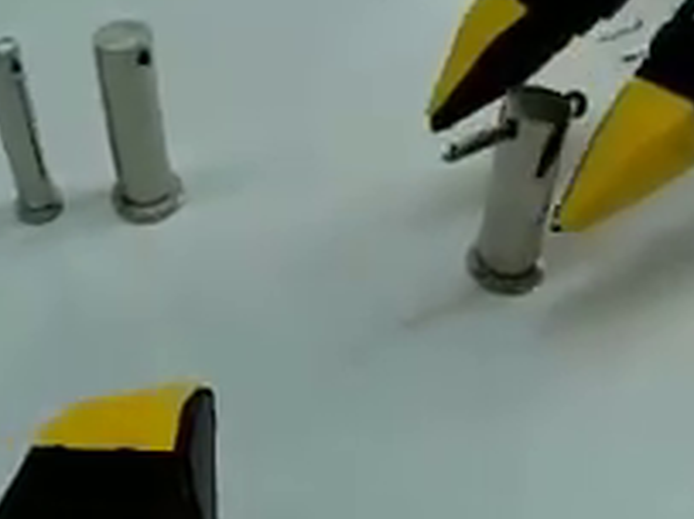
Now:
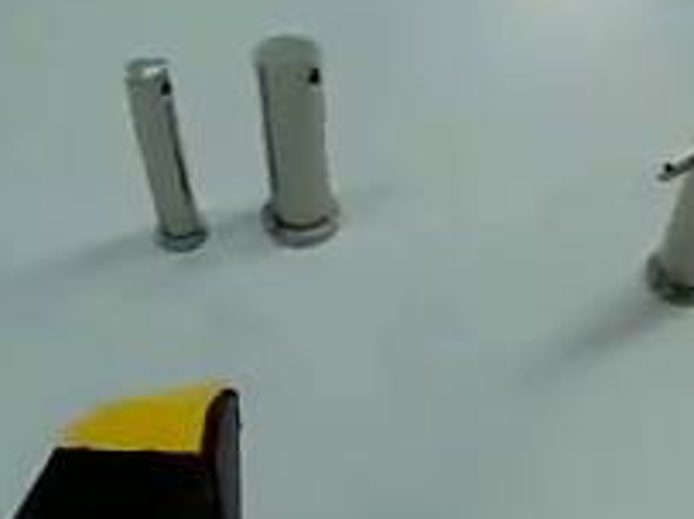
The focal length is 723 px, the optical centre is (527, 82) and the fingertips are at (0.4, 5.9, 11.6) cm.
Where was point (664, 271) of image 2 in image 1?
[484, 259]
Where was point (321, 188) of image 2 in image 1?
[161, 166]
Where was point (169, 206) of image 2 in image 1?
[27, 182]
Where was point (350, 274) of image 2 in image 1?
[191, 251]
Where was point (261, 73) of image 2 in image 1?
[99, 55]
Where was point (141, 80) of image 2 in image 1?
out of view
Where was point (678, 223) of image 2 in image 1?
[492, 210]
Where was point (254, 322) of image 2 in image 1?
[100, 296]
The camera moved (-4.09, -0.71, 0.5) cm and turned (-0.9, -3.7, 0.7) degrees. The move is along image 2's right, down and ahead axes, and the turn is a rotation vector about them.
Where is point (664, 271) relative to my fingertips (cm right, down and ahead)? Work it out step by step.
Match in image 1: (484, 259)
Lens distortion: small
With the camera's turn undone = (484, 259) rotated by (0.9, 3.7, -0.7) degrees = (533, 247)
Parallax in x = 533 − 664 = -131 px
Pixels from centre = 533 − 527 = 6 px
Depth = (focal length × move right − pixels from centre × move ahead) / parallax = (723 × (-4.09) − 6 × 0.5) / (-131) = (-2957.07 − 3) / (-131) = -2960.07 / (-131) = 22.6 cm
Right of the camera ≈ 4.5 cm
Down from the camera ≈ 6.1 cm
From the fingertips = (right, down, depth) − fingertips = (4.5, 6.1, 22.6) − (0.4, 5.9, 11.6) = (4.1, 0.2, 11.0) cm
Between the fingers? no
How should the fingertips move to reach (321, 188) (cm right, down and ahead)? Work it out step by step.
Match in image 1: (161, 166)
Lens distortion: too large to triangulate
Estimated depth ≈ 21.7 cm
Right of the camera ≈ -6.4 cm
Down from the camera ≈ 3.3 cm
From the fingertips = (right, down, depth) − fingertips = (-6.4, 3.3, 21.7) − (0.4, 5.9, 11.6) = (-6.8, -2.6, 10.1) cm
Between the fingers? no
